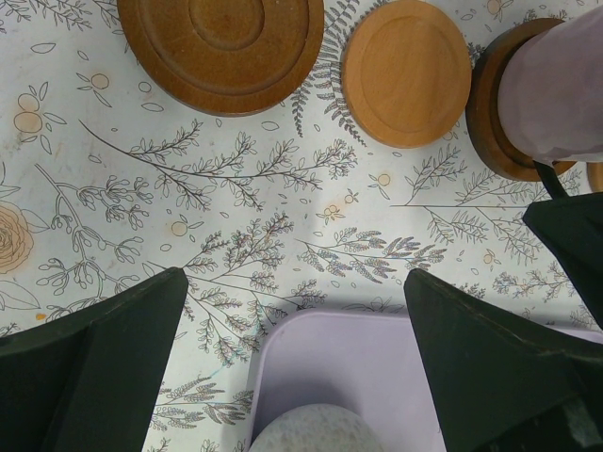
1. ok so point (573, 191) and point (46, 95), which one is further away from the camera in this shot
point (573, 191)
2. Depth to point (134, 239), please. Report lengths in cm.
21.2 centimetres
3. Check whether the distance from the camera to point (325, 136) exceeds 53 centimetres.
nope
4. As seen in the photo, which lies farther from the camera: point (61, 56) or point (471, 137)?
point (471, 137)
